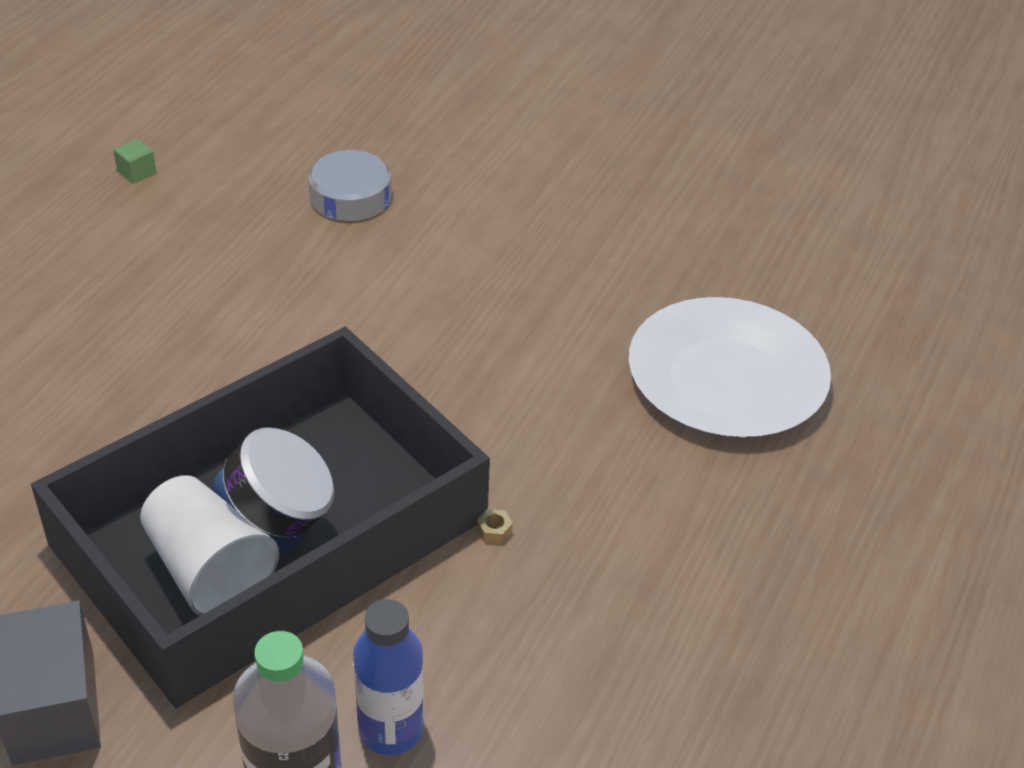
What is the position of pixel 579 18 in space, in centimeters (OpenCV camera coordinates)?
(8.4, -45.3, 182.2)

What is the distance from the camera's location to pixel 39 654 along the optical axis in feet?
3.437

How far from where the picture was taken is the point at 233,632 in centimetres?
108.6

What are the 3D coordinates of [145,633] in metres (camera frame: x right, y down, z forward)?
(-0.264, 0.180, 1.061)

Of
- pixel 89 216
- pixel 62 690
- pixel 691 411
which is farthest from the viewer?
pixel 89 216

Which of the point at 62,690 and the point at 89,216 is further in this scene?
the point at 89,216

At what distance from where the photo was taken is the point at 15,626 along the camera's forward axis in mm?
1064

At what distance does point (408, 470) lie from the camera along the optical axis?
1.269m

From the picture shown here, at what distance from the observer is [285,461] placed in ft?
3.765

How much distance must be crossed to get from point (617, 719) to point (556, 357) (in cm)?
39.5

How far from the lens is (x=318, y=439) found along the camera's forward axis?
1.291 m

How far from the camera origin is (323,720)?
958 mm

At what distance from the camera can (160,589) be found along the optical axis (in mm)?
1168

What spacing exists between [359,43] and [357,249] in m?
0.389

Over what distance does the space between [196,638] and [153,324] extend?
0.426 m

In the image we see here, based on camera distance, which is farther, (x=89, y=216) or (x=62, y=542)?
(x=89, y=216)

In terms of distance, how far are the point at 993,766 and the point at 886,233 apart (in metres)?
0.631
